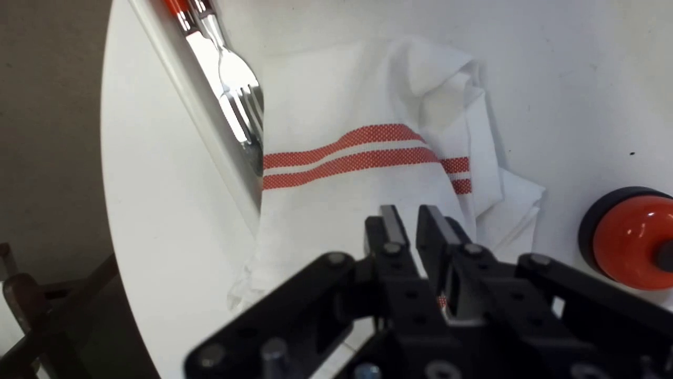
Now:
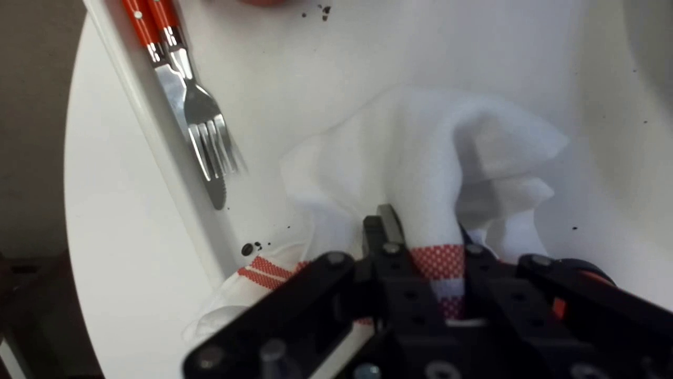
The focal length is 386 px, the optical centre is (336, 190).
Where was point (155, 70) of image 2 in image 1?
[187, 39]
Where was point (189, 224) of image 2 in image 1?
[232, 191]
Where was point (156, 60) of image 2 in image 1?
[187, 28]
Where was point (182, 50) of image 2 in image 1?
[211, 16]
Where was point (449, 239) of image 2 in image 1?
moved
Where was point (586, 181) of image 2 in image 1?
[634, 101]
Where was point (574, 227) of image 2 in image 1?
[627, 152]
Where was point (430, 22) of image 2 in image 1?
out of view
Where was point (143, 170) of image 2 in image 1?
[181, 145]
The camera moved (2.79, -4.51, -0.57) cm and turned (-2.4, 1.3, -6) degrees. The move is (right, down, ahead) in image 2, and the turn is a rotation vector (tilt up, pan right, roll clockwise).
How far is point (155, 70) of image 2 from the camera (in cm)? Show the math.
Same point in image 1: (187, 39)
Lens distortion: small
Corrected for the turn = (187, 39) rotated by (2.4, -1.3, 6) degrees = (192, 3)
Parallax in y = 3 - 70 = -67 px
Pixels from centre = 3 - 190 = -187 px
Depth = (focal length · move down - pixels from centre · move ahead) / parallax = (386 · (-4.51) - (-187) · (-0.57)) / (-67) = (-1740.86 - 106.59) / (-67) = -1847.45 / (-67) = 27.6 cm
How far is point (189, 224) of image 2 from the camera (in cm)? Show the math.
Same point in image 1: (232, 191)
Lens distortion: small
Corrected for the turn = (232, 191) rotated by (2.4, -1.3, 6) degrees = (224, 163)
Parallax in y = 163 - 224 = -61 px
Pixels from centre = 163 - 190 = -27 px
Depth = (focal length · move down - pixels from centre · move ahead) / parallax = (386 · (-4.51) - (-27) · (-0.57)) / (-61) = (-1740.86 - 15.39) / (-61) = -1756.25 / (-61) = 28.8 cm
